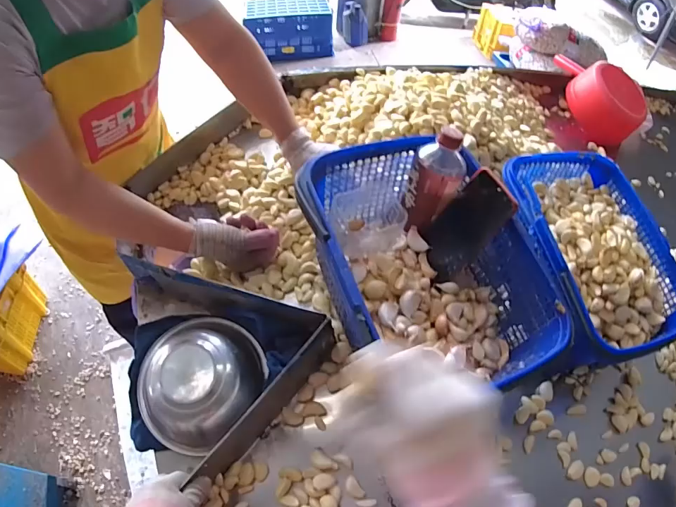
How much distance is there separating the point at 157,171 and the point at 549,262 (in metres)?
0.673

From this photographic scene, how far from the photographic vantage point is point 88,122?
520mm

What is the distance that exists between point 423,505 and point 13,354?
156.9 cm

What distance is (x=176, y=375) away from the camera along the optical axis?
514 millimetres

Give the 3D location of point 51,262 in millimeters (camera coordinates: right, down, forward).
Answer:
(-1263, 0, 1601)

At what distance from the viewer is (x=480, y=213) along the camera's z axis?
1003 millimetres

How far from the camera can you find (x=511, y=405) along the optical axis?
0.549 m

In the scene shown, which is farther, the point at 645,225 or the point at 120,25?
the point at 645,225

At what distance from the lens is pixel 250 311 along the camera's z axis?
0.562m

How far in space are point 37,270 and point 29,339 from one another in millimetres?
361

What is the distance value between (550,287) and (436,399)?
0.872 feet

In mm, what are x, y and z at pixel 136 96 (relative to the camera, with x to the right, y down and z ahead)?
(-299, -241, 566)

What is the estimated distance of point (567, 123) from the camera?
3.197 feet

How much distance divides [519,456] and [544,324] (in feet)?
0.627

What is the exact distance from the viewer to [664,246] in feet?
1.697

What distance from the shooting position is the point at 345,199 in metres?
0.594

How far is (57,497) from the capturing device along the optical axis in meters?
1.025

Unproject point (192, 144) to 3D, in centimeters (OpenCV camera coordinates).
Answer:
(-28.3, -21.7, 79.3)

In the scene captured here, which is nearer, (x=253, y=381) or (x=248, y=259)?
(x=253, y=381)

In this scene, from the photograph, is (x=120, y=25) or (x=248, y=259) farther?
(x=248, y=259)

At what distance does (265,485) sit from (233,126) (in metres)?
0.684
